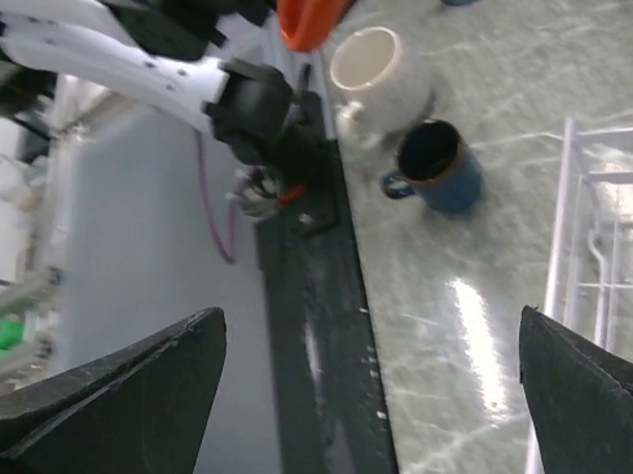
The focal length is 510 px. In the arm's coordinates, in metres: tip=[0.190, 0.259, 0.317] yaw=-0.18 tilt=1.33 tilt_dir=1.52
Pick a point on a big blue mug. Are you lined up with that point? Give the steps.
Big blue mug: pixel (457, 174)
Where the gripper would land if lowered straight down: (567, 422)
Gap right in the image ≈ -0.051 m
Gap up in the image ≈ 0.199 m
Image right, in the arm's axes = (cos(yaw), sin(yaw)) = (cos(-0.18), sin(-0.18)) = (0.984, -0.179)
Image up, in the arm's axes = (-sin(yaw), cos(yaw)) = (0.179, 0.984)
Move = gap right × image right + gap up × image up = -0.051 × (0.984, -0.179) + 0.199 × (0.179, 0.984) = (-0.015, 0.205) m
Goal = tip + move = (0.190, 0.259) + (-0.015, 0.205) = (0.175, 0.464) m
Distance to move = √((-0.015)² + 0.205²) = 0.206 m
Lined up (within 0.02 m)? 0.206 ≥ 0.02, so no
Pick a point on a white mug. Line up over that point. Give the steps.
White mug: pixel (379, 74)
Where the gripper would land if lowered straight down: (567, 422)
Gap right in the image ≈ -0.134 m
Gap up in the image ≈ 0.355 m
Image right, in the arm's axes = (cos(yaw), sin(yaw)) = (cos(-0.18), sin(-0.18)) = (0.984, -0.179)
Image up, in the arm's axes = (-sin(yaw), cos(yaw)) = (0.179, 0.984)
Move = gap right × image right + gap up × image up = -0.134 × (0.984, -0.179) + 0.355 × (0.179, 0.984) = (-0.068, 0.373) m
Goal = tip + move = (0.190, 0.259) + (-0.068, 0.373) = (0.122, 0.632) m
Distance to move = √((-0.068)² + 0.373²) = 0.379 m
Lined up to begin with (within 0.02 m)? 0.379 ≥ 0.02, so no
